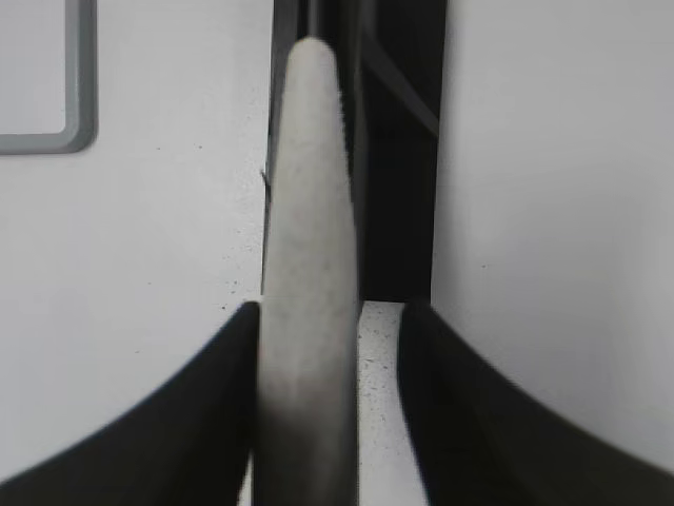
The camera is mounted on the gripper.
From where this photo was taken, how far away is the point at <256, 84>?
234 millimeters
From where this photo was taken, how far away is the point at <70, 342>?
249 millimeters
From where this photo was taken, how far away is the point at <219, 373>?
87 millimeters
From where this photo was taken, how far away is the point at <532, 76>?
224 millimeters
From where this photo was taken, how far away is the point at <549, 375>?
230 millimeters
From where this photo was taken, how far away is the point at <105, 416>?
249 millimeters
